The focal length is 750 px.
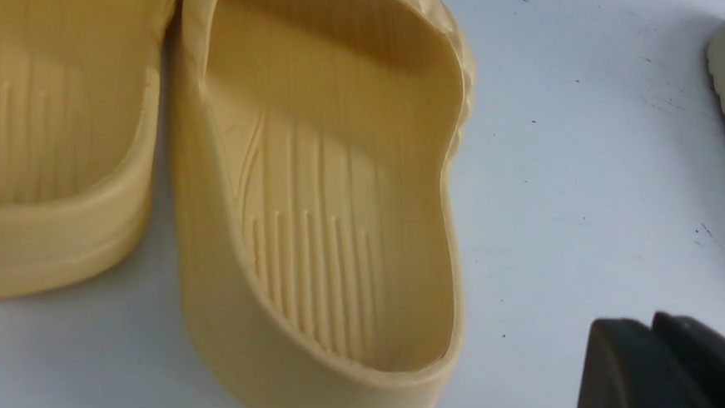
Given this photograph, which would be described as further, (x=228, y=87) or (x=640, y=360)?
(x=228, y=87)

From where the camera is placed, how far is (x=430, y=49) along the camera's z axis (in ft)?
0.839

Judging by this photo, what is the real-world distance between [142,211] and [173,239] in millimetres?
22

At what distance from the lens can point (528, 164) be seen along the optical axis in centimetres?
31.4

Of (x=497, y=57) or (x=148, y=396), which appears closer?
(x=148, y=396)

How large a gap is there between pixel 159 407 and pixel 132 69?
0.327 feet

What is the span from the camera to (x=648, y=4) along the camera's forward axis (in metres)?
0.467

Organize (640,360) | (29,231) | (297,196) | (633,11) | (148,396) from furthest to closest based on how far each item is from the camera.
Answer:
(633,11) → (297,196) → (148,396) → (29,231) → (640,360)

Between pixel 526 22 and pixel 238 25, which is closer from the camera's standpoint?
pixel 238 25

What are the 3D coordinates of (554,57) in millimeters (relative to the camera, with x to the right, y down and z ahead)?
(97, -74, 379)

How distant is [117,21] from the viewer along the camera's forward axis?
237mm

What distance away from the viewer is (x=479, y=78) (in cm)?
33.8

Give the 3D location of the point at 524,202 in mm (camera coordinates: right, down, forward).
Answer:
(64, -1, 297)

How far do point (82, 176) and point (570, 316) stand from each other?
0.560ft

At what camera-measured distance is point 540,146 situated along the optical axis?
1.066 ft

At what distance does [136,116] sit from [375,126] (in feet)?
0.286

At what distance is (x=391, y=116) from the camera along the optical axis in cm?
26.7

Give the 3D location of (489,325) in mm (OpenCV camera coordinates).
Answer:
(42, 40, 250)

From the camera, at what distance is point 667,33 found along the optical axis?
452 millimetres

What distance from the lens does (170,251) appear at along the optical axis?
215mm

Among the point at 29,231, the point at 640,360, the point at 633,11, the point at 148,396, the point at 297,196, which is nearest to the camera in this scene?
the point at 640,360

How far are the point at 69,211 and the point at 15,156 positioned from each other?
0.036 meters

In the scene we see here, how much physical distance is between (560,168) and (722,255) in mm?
83
